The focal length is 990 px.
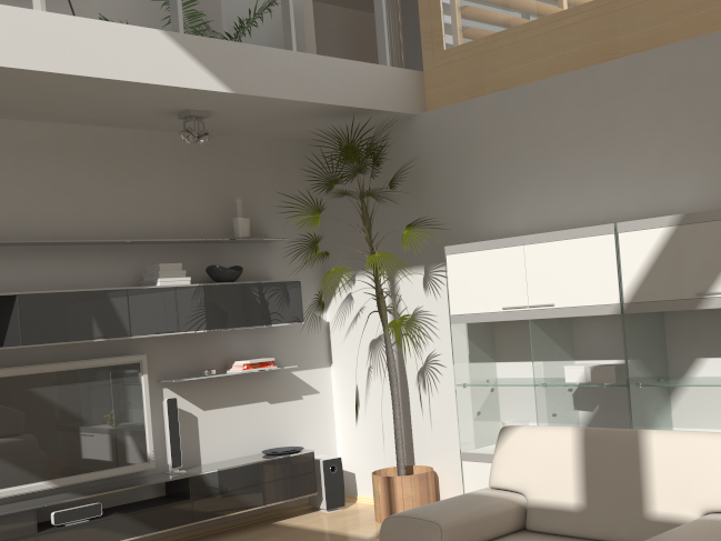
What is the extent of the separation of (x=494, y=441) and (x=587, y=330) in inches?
38.4

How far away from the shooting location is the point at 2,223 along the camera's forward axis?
5829 mm

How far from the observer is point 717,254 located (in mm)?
4697

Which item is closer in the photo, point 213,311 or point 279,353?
point 213,311

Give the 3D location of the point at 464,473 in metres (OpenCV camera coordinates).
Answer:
(0.63, 1.23, 5.93)

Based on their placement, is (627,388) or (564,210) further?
(564,210)

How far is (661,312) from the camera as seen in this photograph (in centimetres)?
533

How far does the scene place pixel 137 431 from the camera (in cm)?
619

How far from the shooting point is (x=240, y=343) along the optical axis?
6.89m

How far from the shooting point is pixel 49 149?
239 inches

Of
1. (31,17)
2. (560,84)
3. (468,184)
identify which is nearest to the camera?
(31,17)

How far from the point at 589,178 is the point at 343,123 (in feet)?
6.22

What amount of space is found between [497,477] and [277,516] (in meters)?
3.06

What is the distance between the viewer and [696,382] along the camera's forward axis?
4.90 meters

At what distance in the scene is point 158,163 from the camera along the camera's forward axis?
259 inches

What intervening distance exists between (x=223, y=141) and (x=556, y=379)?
289cm

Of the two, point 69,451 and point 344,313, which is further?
point 344,313

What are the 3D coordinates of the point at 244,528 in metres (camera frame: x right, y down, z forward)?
(-0.78, 1.75, 6.64)

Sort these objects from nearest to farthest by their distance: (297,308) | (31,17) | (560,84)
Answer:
(31,17), (560,84), (297,308)

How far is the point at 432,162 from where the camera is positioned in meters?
6.60

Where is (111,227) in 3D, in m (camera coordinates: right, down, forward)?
(-1.58, -0.27, 6.30)

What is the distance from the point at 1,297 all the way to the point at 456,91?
10.3ft

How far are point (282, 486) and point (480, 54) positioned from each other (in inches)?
124
